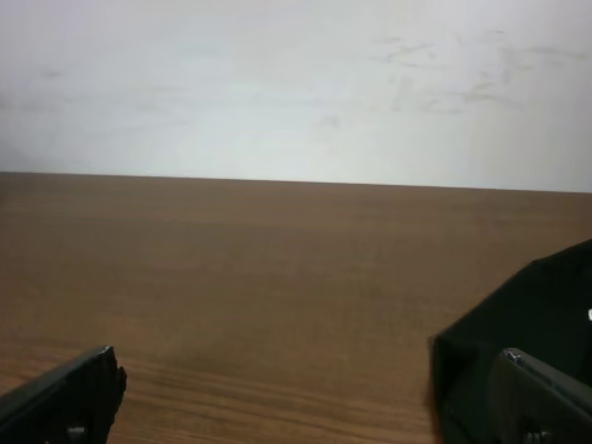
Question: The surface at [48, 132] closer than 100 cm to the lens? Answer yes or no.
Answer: yes

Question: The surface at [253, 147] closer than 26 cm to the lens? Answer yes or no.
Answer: no

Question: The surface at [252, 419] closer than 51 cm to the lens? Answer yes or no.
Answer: yes

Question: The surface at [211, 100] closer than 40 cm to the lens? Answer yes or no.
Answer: no

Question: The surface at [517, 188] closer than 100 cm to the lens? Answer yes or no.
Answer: yes

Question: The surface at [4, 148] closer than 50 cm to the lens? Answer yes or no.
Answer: no

